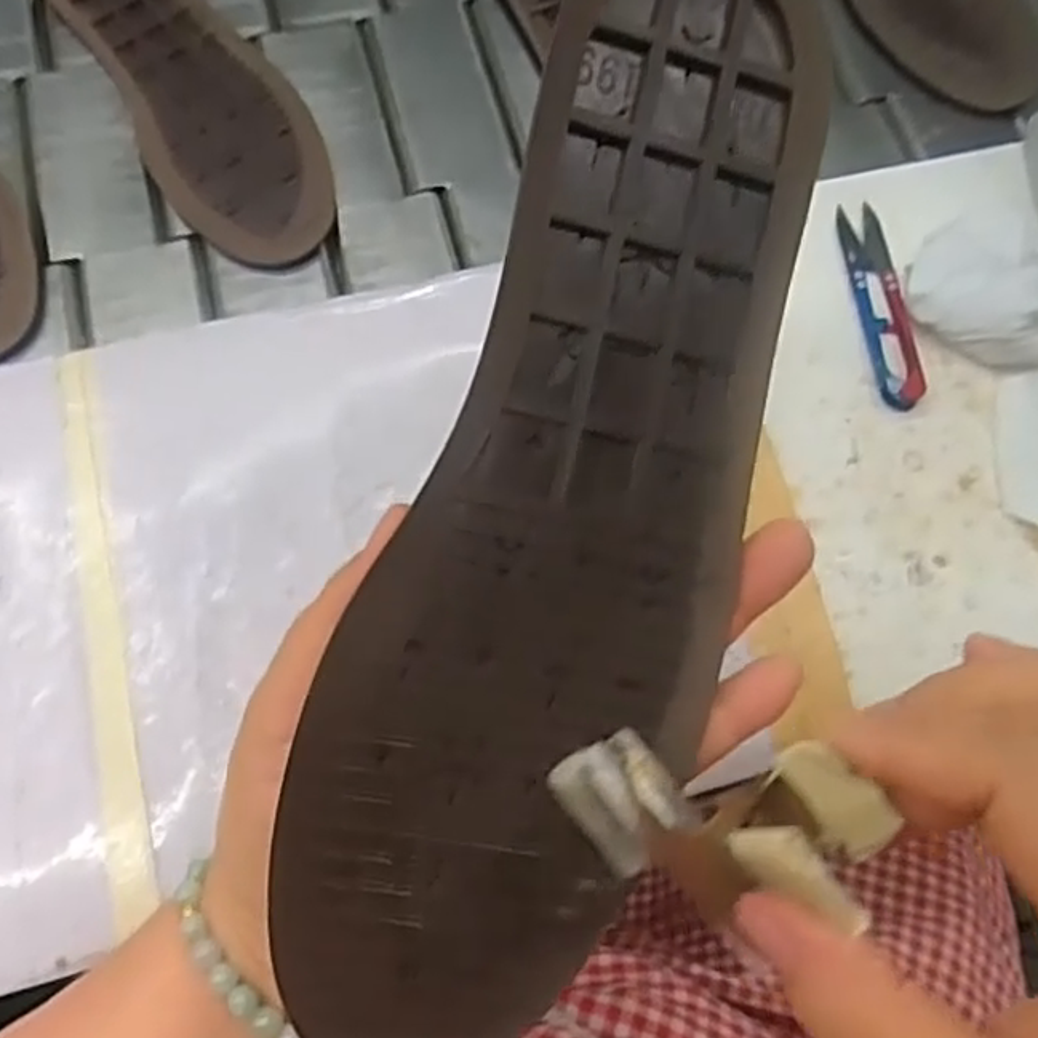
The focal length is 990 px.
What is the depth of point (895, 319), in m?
0.431
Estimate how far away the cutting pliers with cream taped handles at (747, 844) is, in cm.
21.4
